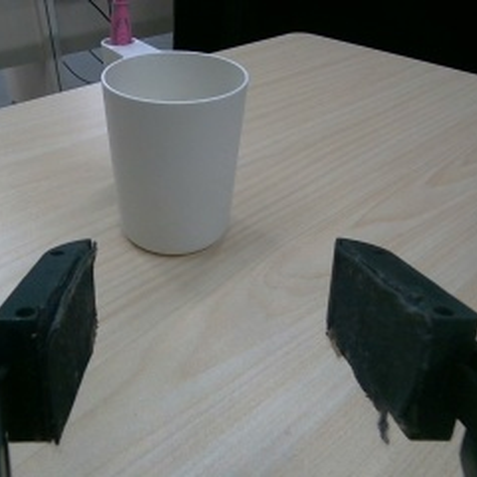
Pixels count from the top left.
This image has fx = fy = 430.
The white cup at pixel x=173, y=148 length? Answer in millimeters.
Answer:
Roughly 115 millimeters at its longest.
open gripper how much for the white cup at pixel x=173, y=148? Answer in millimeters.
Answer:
Something like 67 millimeters.
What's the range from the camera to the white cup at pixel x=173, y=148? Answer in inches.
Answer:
Depth: 8.1 inches.
